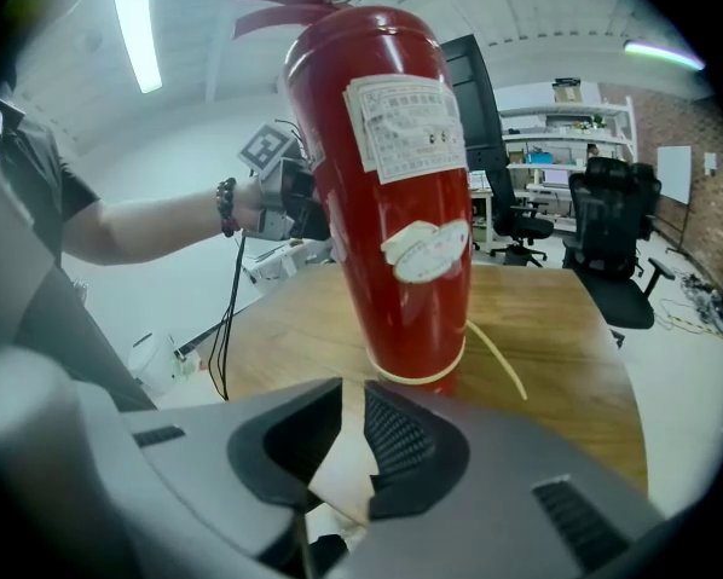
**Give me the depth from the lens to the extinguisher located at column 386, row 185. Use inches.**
Approx. 3.7in

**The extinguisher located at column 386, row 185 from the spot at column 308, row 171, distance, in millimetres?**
Approx. 151mm

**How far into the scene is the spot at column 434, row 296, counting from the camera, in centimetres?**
Approx. 13.4cm

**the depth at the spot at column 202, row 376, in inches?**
Approx. 52.8in

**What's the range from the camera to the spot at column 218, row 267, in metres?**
Approx. 1.779m

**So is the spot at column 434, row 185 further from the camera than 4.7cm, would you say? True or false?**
True

